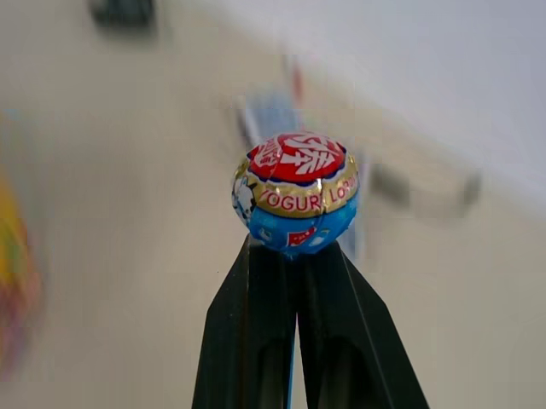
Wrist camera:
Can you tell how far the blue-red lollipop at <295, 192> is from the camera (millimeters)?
Maybe 67 millimeters.
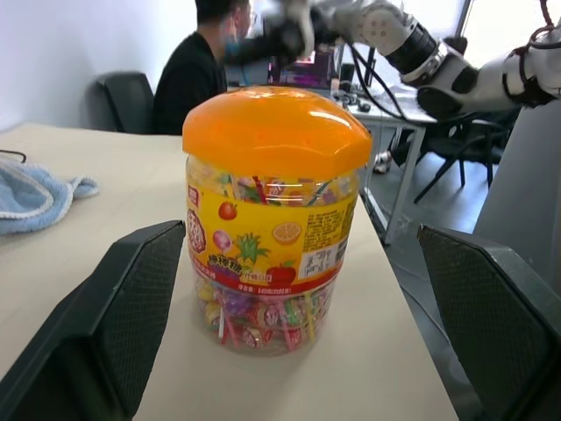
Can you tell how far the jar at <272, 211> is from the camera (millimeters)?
Maybe 197 millimeters.
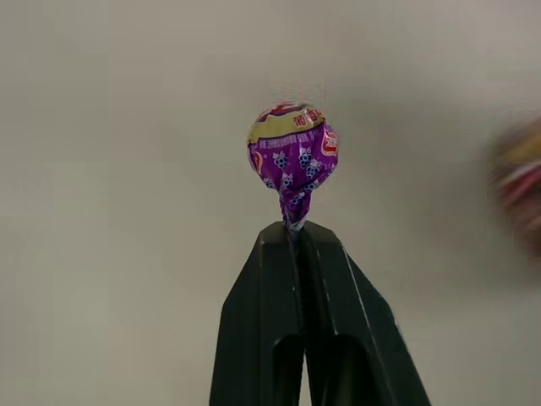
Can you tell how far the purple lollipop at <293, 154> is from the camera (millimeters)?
Maybe 87 millimeters.
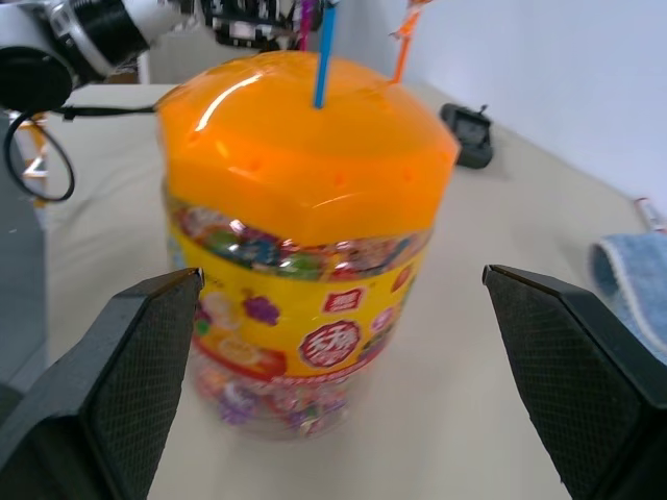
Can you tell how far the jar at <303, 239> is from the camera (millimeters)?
Maybe 146 millimeters.
